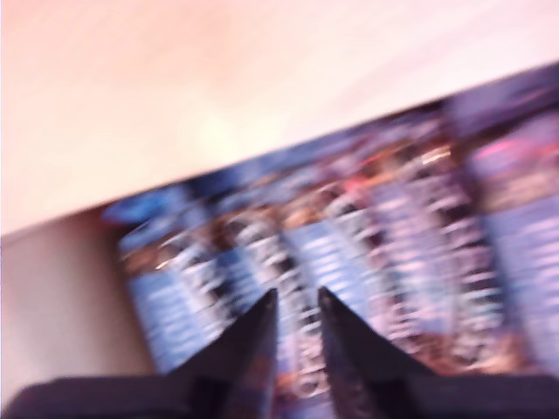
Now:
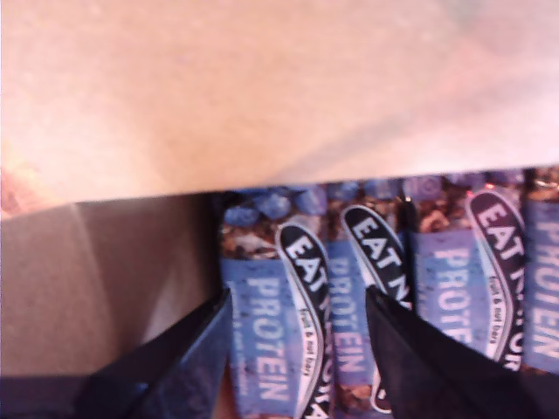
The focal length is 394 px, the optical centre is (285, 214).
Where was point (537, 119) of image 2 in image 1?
[216, 127]
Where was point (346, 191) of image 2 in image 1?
[229, 204]
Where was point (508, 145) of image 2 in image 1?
[212, 148]
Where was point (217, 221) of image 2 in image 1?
[122, 248]
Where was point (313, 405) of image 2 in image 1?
hidden
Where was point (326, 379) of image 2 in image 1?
hidden
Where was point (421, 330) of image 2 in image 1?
on the gripper
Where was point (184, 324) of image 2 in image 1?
on the gripper
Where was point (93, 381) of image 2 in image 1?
on the gripper
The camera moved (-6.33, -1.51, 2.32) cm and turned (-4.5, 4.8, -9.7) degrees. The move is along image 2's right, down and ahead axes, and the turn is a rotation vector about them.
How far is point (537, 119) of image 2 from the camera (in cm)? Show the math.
Match in image 1: (216, 127)
Lens distortion: small
Without the rotation = (216, 127) rotated by (4.5, -4.8, 9.7) degrees = (199, 78)
Shift in x = 199 - 537 = -338 px
Pixels from centre = 199 - 285 = -86 px
Depth = (focal length * move right - pixels from centre * move ahead) / shift = (394 * (-6.33) - (-86) * 2.32) / (-338) = (-2494.02 - (-199.52)) / (-338) = -2294.5 / (-338) = 6.8 cm
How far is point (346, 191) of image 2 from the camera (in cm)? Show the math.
Match in image 1: (229, 204)
Lens distortion: small
Without the rotation = (229, 204) rotated by (4.5, -4.8, 9.7) degrees = (200, 160)
Shift in x = 200 - 346 = -146 px
Pixels from centre = 200 - 285 = -85 px
Depth = (focal length * move right - pixels from centre * move ahead) / shift = (394 * (-6.33) - (-85) * 2.32) / (-146) = (-2494.02 - (-197.2)) / (-146) = -2296.82 / (-146) = 15.7 cm
